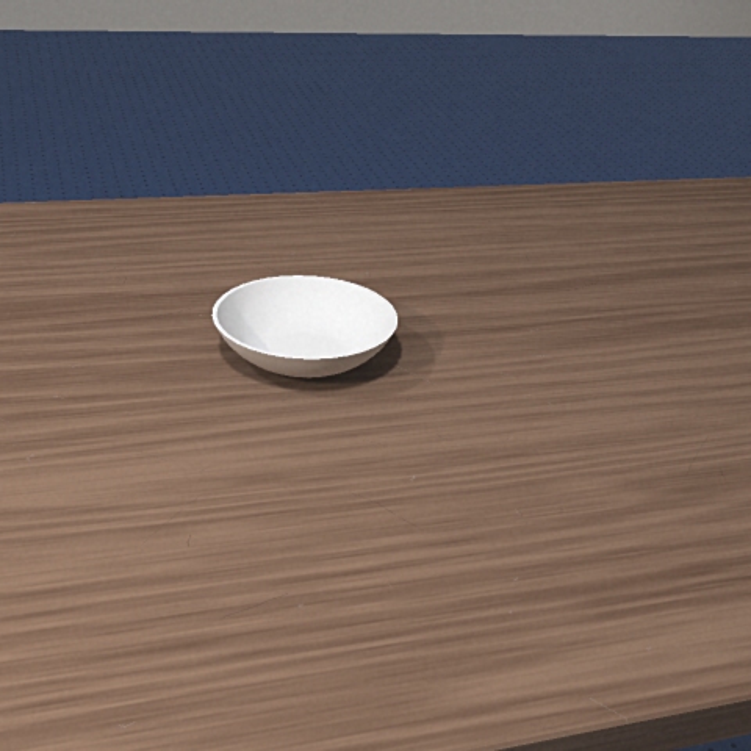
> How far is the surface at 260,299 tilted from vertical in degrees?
35
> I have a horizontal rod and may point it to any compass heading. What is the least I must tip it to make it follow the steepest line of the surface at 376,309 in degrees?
59
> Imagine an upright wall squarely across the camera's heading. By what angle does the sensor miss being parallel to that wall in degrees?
29
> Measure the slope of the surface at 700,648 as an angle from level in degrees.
0
